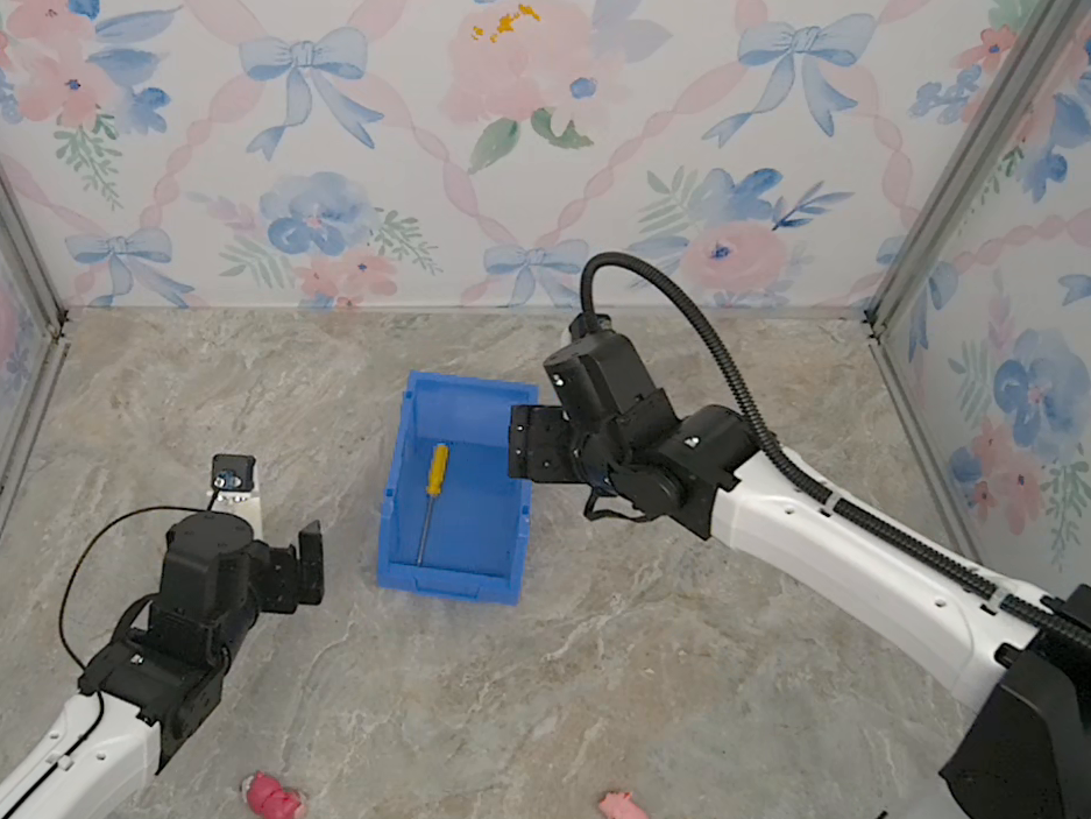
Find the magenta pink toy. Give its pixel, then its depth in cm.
(281, 810), 79.1 cm
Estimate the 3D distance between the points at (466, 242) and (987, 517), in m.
0.73
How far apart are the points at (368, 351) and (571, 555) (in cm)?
39.3
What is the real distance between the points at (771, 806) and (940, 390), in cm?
60.3
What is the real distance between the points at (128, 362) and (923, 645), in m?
0.98
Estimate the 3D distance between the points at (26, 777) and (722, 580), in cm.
73.4
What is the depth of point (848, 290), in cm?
123.8
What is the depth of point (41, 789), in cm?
50.6
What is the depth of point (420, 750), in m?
0.86
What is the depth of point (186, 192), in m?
1.11
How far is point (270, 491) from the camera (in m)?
1.05
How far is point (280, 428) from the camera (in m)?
1.10
